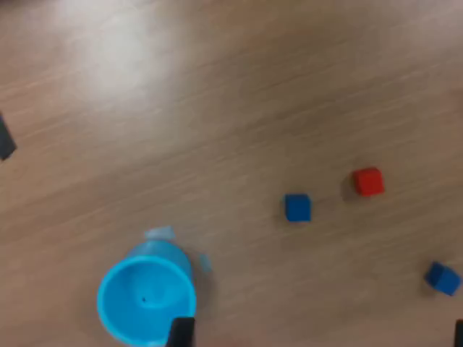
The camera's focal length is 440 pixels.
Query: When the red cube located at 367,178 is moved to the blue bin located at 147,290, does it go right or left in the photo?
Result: Left
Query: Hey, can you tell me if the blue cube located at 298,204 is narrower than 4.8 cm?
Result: Yes
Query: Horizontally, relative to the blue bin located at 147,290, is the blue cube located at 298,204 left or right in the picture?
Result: Right
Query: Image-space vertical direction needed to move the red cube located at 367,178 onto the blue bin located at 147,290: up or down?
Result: Down
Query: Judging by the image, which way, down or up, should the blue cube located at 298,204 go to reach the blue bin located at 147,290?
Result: Down
